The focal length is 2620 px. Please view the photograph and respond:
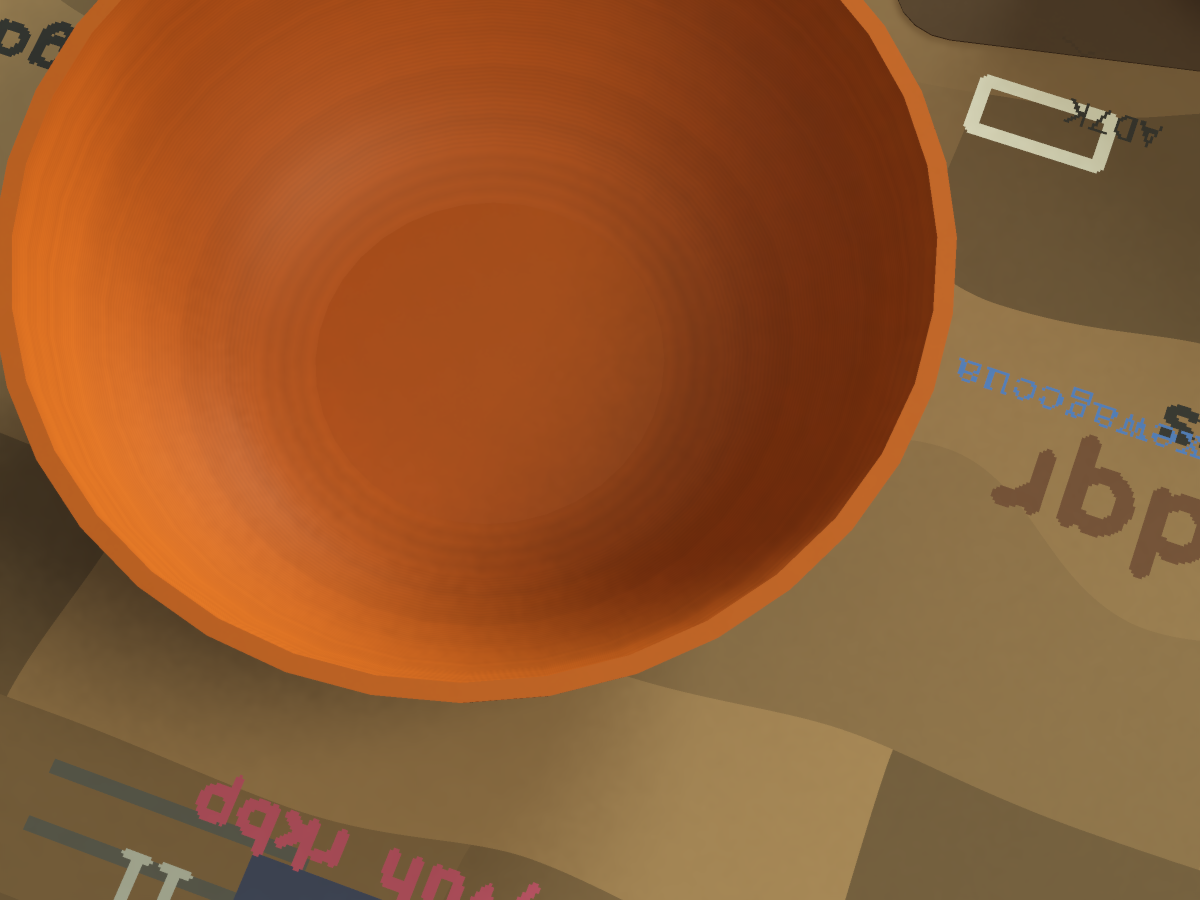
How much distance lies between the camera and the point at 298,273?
1.488ft

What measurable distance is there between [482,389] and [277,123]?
0.058 meters

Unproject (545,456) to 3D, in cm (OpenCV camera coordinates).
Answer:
(-0.9, 0.1, 44.2)

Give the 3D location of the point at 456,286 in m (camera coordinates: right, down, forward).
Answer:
(-0.025, -0.028, 0.454)

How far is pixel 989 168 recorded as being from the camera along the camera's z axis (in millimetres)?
465

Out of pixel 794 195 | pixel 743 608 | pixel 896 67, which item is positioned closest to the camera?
pixel 743 608

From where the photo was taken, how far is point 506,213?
1.505 ft

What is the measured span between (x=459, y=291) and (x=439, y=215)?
1.5 centimetres

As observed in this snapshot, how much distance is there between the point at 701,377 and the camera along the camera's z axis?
1.462ft

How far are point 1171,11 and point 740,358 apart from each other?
107mm

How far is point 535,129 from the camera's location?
460mm

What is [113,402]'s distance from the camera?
1.379ft

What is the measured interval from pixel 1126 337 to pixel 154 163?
0.553ft

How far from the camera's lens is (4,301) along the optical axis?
40.0cm

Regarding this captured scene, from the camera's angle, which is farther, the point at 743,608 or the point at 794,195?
the point at 794,195

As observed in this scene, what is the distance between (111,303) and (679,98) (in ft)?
0.337

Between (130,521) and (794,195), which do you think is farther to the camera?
(794,195)

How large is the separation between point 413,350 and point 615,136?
0.170ft

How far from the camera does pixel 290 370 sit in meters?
0.448

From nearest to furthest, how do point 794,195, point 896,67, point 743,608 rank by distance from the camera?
point 743,608
point 896,67
point 794,195

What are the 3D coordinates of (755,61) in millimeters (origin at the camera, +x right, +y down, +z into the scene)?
(26, -65, 439)

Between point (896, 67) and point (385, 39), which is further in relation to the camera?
point (385, 39)

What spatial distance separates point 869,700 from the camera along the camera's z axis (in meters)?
0.430
